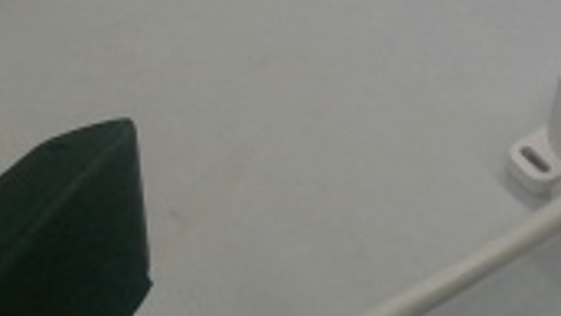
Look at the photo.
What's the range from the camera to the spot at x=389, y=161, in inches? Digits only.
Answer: 8.3
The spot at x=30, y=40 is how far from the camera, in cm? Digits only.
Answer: 27.5
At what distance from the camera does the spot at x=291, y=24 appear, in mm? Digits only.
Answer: 263
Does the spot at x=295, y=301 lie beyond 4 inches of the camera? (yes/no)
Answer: yes
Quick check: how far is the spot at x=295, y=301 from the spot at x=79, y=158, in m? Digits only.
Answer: 0.108
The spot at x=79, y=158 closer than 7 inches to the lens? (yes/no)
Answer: yes
